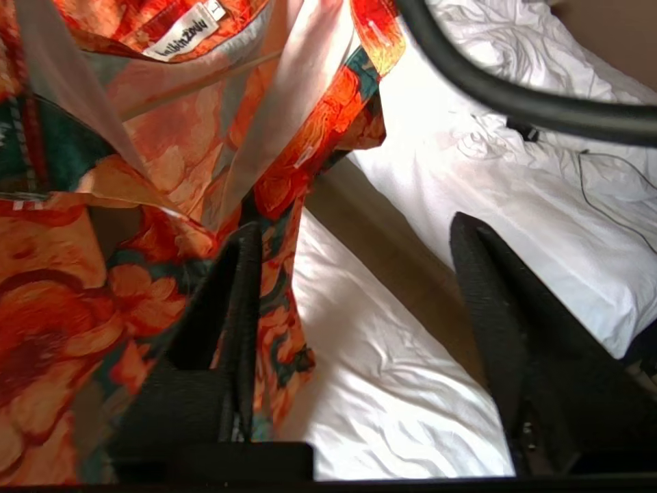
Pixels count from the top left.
Prompt: depth from camera for pixel (471, 400)
Response: 74.9 cm

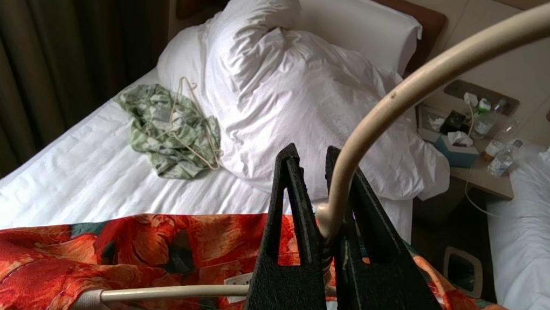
Prompt: depth from camera for pixel (167, 200)
Response: 104.5 cm

